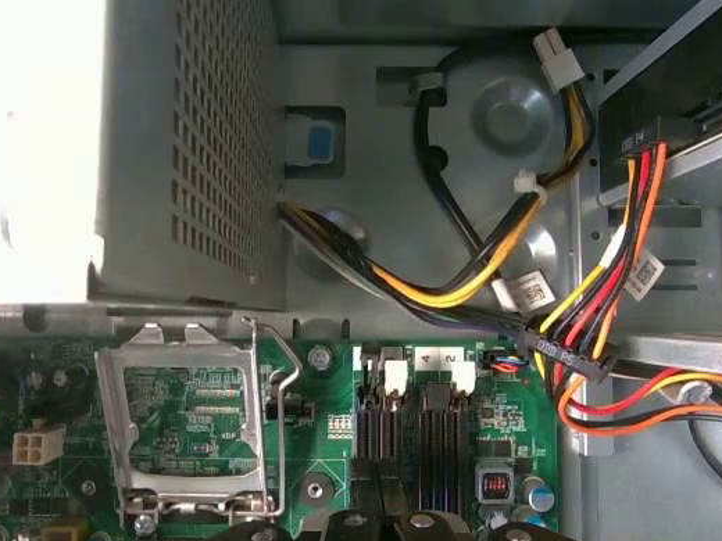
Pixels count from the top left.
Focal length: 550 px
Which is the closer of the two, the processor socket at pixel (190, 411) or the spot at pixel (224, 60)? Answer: The spot at pixel (224, 60)
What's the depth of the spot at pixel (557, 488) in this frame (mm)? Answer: About 184 mm
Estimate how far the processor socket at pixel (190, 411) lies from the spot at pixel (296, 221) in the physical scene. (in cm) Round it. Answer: About 7 cm
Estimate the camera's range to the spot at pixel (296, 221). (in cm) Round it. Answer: About 17 cm
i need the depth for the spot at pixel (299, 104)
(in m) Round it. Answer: About 0.20 m
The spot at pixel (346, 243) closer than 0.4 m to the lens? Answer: Yep
